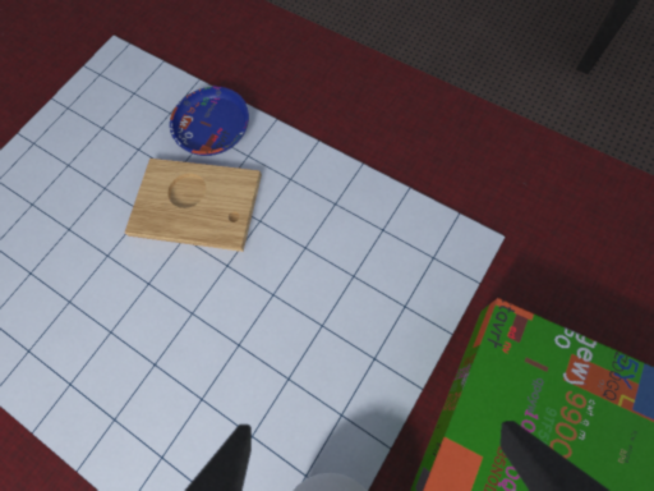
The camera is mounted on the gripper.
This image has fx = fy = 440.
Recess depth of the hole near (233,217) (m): 0.005
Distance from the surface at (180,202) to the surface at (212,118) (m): 0.090
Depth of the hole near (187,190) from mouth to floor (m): 0.006
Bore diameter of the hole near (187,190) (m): 0.034
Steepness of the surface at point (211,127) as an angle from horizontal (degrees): 0
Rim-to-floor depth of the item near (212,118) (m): 0.009
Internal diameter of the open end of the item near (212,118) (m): 0.069
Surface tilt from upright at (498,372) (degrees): 90
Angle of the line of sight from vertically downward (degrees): 21
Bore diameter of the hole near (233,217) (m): 0.010
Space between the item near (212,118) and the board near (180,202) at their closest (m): 0.008
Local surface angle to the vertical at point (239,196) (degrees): 90
